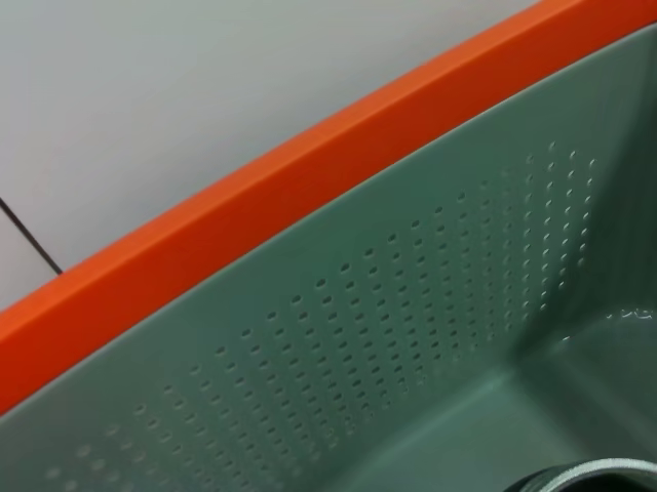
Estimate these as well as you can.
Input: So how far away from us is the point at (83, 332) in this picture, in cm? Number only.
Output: 16.9
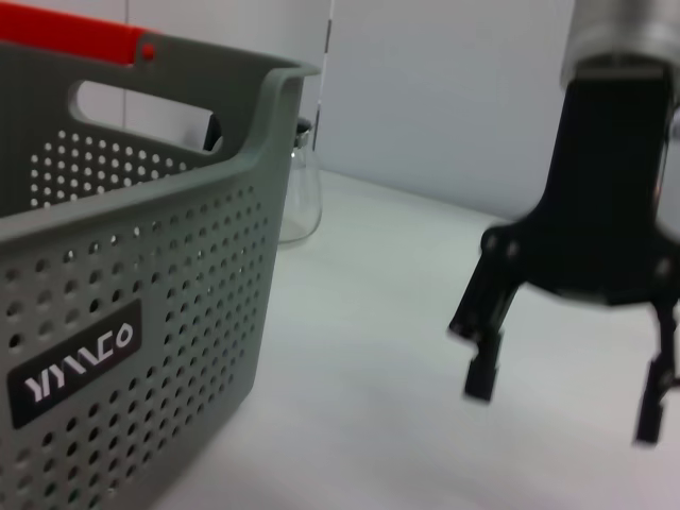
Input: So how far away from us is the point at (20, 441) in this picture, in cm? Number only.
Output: 19.9
